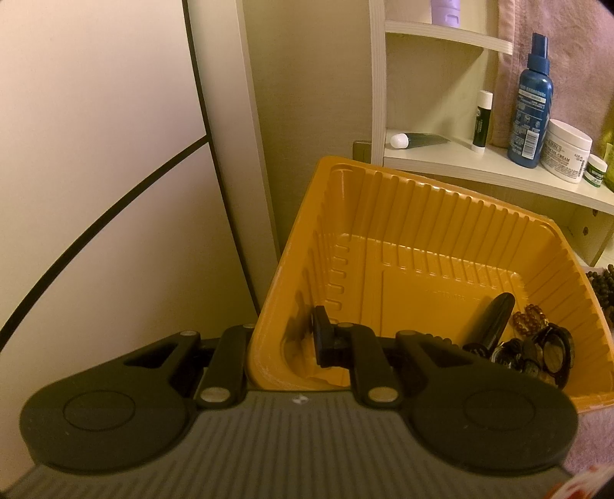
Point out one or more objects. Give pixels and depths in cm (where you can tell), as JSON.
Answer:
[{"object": "black tube", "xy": [497, 323], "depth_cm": 17.6}, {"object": "blue spray bottle", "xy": [532, 111]}, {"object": "wall panel", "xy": [96, 154], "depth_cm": 20.0}, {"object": "orange tray", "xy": [422, 192], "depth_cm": 23.4}, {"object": "white jar", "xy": [566, 150]}, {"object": "amber bracelet", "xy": [532, 321]}]

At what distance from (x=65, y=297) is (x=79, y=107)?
0.554 ft

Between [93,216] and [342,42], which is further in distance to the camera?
[342,42]

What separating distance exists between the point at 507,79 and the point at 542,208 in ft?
0.669

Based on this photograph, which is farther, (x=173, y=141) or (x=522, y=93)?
(x=173, y=141)

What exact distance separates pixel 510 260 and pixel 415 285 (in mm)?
127

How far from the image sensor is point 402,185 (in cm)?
23.5

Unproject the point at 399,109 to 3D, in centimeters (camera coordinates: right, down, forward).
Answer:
(11.7, -16.1, 30.4)

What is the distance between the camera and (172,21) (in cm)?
22.6

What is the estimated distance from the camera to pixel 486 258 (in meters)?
0.250

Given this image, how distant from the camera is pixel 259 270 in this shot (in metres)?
0.522

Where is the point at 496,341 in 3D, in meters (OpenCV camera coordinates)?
(0.145, 0.073, 0.168)

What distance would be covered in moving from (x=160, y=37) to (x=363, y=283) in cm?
32.8

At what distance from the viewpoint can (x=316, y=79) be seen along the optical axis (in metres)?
0.310

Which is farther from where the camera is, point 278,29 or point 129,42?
point 278,29

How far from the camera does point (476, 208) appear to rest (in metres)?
0.229

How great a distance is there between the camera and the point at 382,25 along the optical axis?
0.177 meters

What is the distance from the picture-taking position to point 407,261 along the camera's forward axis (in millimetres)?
250
